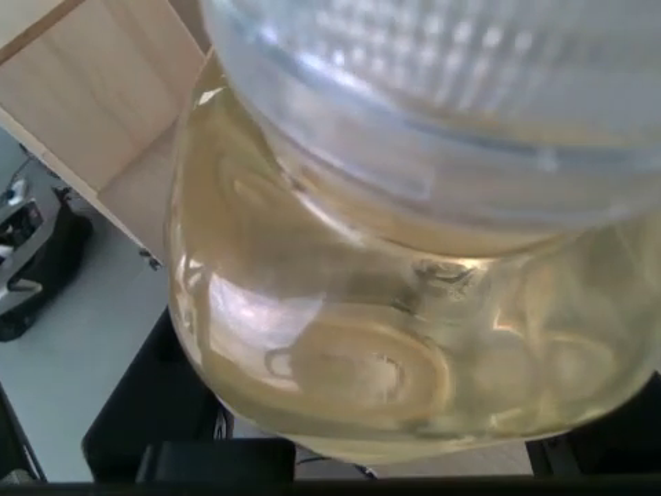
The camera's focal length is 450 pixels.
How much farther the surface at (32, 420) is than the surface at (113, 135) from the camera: 73 cm.
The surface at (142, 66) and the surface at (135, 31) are 6 cm apart.
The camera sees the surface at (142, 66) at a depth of 79 cm.
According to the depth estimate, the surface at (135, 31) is 76 cm from the camera.
